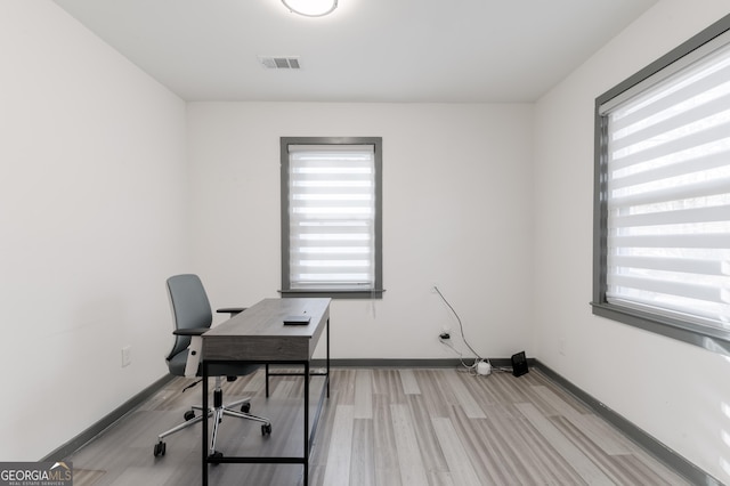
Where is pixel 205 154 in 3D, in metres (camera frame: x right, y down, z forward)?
(-1.66, -0.92, 3.68)

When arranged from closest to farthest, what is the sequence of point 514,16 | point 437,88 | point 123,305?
point 514,16 → point 123,305 → point 437,88

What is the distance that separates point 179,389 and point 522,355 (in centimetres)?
329

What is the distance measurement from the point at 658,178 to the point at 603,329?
114cm

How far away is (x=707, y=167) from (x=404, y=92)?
7.74 feet

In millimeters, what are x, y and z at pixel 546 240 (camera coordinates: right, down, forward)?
(1794, -28, 3484)

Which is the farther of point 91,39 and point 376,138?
point 376,138

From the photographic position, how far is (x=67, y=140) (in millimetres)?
2219

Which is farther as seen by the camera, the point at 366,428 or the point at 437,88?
the point at 437,88

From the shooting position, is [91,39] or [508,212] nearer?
[91,39]

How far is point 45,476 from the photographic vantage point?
1.91m

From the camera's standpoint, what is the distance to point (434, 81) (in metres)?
3.19

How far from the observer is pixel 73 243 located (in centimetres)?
224

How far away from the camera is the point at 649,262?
7.47 feet

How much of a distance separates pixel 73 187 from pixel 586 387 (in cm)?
398

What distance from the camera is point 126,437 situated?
2.40 meters

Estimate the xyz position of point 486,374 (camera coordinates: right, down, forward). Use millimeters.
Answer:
(1199, 1300, 3486)

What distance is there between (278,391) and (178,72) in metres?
2.91

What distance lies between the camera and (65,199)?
2.19m

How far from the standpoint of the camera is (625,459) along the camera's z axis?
213cm

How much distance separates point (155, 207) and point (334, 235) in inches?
65.4

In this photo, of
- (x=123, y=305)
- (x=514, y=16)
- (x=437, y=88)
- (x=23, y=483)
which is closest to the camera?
(x=23, y=483)

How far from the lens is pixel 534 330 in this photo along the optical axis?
146 inches
